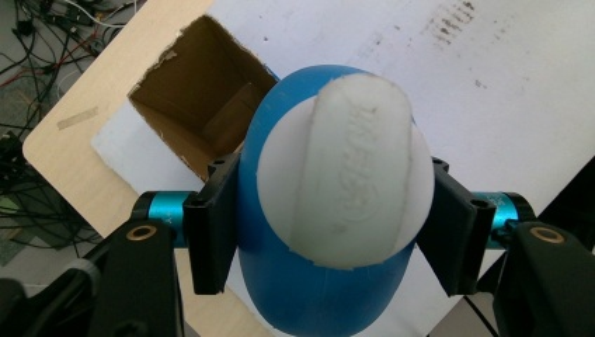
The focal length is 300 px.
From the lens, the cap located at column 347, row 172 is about 6.5 cm away.
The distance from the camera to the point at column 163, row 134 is 24.6 cm.
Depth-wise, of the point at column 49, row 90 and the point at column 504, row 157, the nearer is the point at column 504, row 157.
